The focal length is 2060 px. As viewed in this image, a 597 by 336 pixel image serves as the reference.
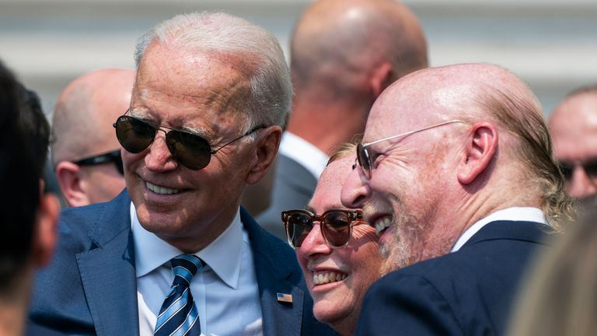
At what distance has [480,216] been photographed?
574cm

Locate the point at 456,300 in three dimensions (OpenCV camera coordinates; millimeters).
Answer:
(376, 315, 4906)

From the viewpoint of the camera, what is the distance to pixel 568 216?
5.98 metres

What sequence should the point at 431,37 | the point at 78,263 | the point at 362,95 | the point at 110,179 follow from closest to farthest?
the point at 78,263
the point at 110,179
the point at 362,95
the point at 431,37

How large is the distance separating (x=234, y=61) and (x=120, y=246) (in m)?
0.71

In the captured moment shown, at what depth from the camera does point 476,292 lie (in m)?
4.96

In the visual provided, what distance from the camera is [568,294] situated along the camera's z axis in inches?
126

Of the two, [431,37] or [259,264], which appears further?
[431,37]

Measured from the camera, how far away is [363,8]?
34.7 feet

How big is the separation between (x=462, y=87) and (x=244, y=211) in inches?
61.9

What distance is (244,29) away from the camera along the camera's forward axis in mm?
6965

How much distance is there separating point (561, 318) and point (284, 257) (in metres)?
4.18

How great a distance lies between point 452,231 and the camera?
19.1ft

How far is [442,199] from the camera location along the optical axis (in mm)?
5871

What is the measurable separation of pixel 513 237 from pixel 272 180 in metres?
4.22

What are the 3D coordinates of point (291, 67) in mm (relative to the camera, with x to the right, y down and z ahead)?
(-35, -529, 10828)

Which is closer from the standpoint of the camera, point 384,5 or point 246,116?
point 246,116

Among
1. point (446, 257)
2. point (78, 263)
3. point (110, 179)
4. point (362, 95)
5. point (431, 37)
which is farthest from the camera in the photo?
point (431, 37)

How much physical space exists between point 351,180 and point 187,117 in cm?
57

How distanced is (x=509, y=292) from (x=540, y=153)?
1.11 m

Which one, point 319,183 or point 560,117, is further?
point 560,117

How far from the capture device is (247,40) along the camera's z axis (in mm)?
6891

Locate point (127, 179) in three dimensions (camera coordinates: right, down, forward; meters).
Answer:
(-0.56, 0.04, 6.75)
